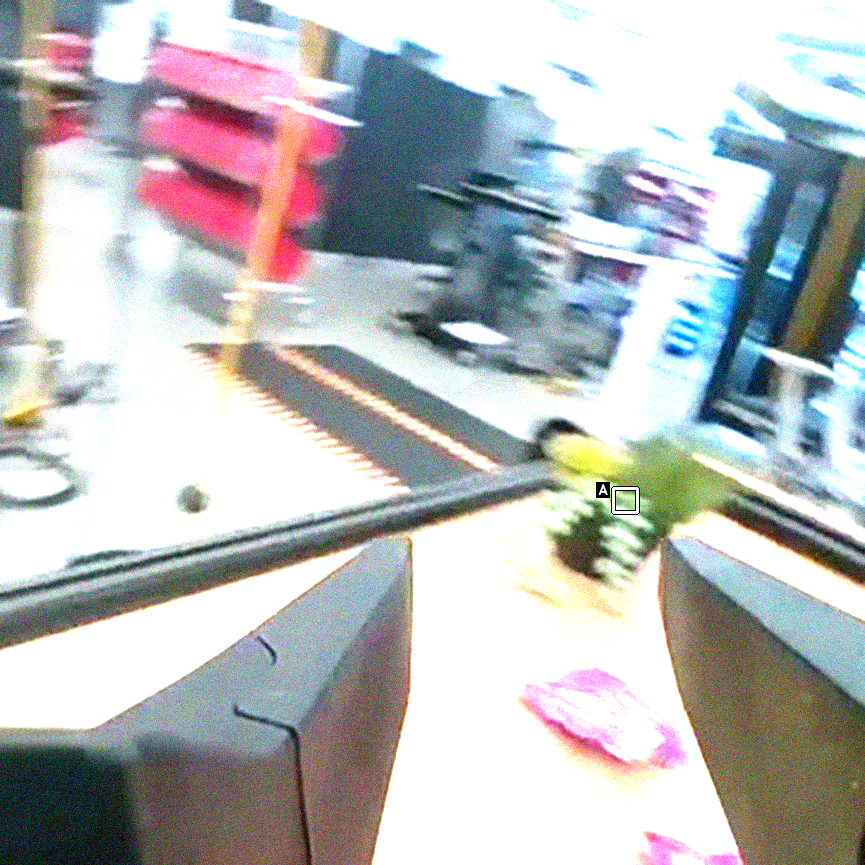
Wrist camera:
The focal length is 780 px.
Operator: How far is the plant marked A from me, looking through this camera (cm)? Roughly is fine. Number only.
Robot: 51
